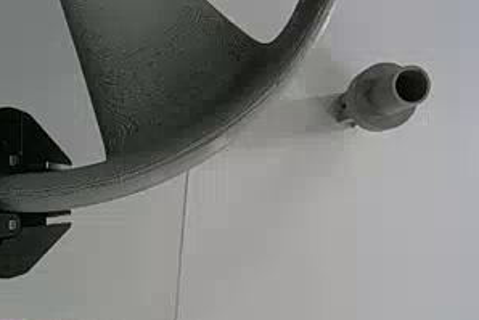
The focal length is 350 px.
Which direction should the spoked wheel at [150, 86] be pushed, away from the camera or toward the camera, so it ends up the same distance from the lens as the peg at [386, 97]?
1: away from the camera
2: toward the camera
1: away from the camera

A sideways reach starts at the peg at [386, 97] and ends at the spoked wheel at [150, 86]. Which image direction is that, left or right?
1: right
2: left
2: left

Does a leftward nudge carry the peg at [386, 97] toward the centre or away from the centre of the image?
1: toward the centre
2: away from the centre
1: toward the centre

